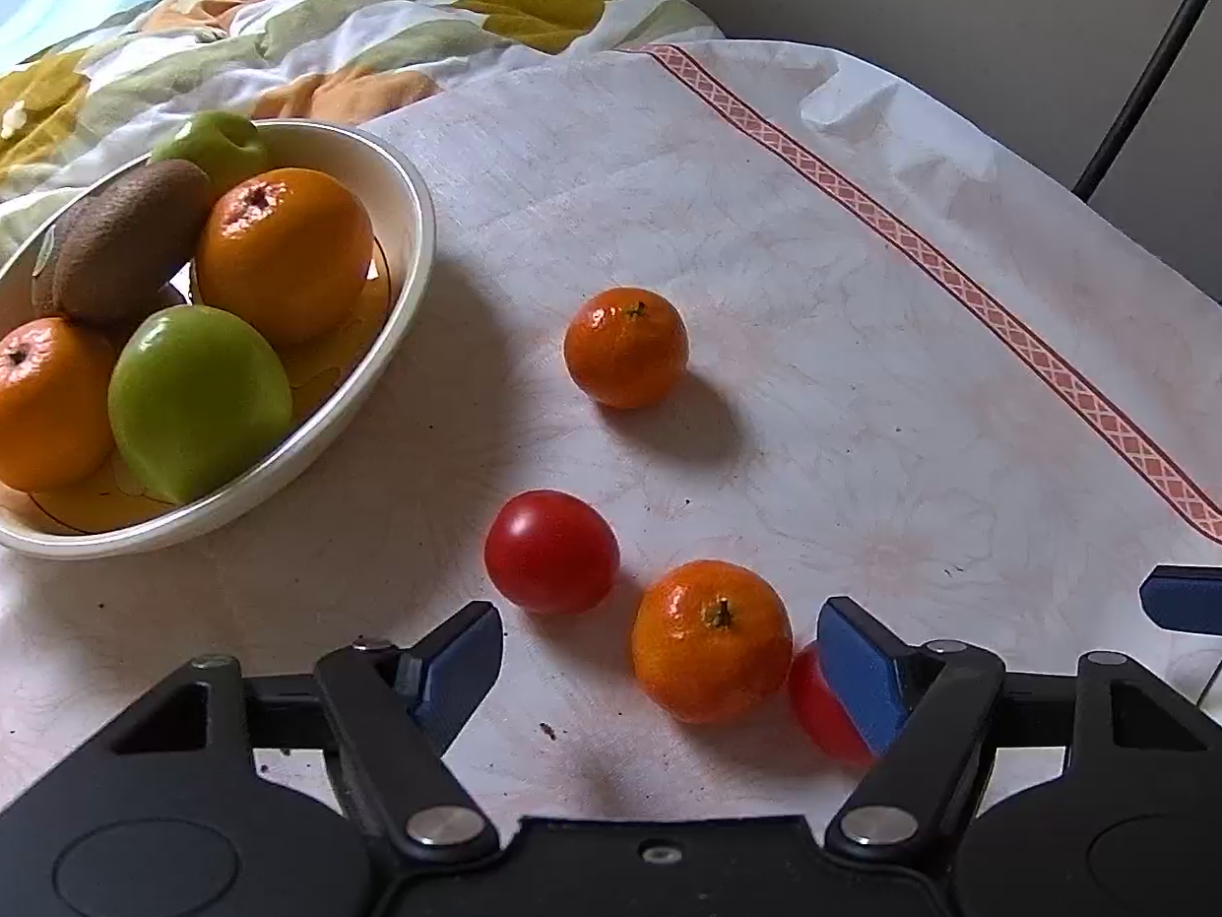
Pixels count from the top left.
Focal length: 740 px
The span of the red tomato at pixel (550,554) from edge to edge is 33 millimeters.
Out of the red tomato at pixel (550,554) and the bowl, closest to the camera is the red tomato.
